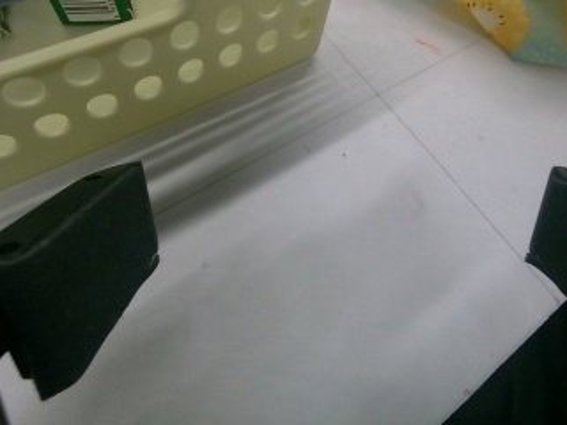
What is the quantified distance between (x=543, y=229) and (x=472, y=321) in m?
0.06

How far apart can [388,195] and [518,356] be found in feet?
0.23

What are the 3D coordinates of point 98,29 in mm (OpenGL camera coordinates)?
(-75, 75, -164)

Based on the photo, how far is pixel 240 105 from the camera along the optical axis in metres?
0.16

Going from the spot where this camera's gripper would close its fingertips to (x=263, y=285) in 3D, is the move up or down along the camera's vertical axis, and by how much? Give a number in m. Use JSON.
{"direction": "down", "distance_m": 0.029}

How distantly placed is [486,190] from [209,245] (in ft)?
0.36

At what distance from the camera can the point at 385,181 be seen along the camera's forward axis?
14.8cm

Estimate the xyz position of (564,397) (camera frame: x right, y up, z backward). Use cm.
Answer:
(9.3, -6.2, -11.9)

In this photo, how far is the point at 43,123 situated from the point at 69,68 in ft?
0.07

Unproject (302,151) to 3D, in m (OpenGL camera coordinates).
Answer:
(0.008, 0.024, -0.151)

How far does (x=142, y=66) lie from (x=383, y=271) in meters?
0.10

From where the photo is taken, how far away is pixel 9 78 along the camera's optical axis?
0.333 feet

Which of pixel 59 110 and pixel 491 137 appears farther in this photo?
pixel 491 137

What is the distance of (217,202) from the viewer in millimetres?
140

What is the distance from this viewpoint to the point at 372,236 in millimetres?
138

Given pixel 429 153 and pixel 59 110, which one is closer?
pixel 59 110

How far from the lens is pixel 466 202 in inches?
5.77

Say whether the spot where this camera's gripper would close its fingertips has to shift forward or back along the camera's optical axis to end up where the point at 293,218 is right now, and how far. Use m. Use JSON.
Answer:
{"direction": "forward", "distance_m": 0.032}

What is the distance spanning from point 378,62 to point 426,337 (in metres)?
0.12

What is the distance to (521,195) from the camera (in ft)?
0.49

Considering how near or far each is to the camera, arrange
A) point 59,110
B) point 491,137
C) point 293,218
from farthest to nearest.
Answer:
point 491,137 > point 293,218 > point 59,110

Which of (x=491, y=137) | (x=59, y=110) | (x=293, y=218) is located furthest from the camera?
(x=491, y=137)

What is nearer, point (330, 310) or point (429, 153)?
point (330, 310)

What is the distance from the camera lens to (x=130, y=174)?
80mm

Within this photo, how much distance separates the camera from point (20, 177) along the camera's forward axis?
134 mm

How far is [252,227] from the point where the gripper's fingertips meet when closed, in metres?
0.04

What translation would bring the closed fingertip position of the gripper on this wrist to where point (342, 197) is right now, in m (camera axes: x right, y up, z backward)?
(0.008, 0.001, -0.037)
